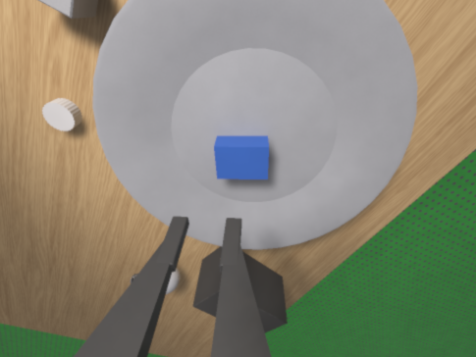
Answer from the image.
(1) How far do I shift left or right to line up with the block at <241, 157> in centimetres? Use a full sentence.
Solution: Laterally, the block at <241, 157> lies away from the gripper tips by 1.8 cm right.
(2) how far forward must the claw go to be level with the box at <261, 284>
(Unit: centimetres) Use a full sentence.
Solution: Along the tool axis, the box at <261, 284> sits beyond the tool tip by 5.5 cm.
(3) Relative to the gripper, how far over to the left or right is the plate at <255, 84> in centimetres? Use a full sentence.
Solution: The horizontal offset in the image from the tool tip to the plate is 2.8 cm right.
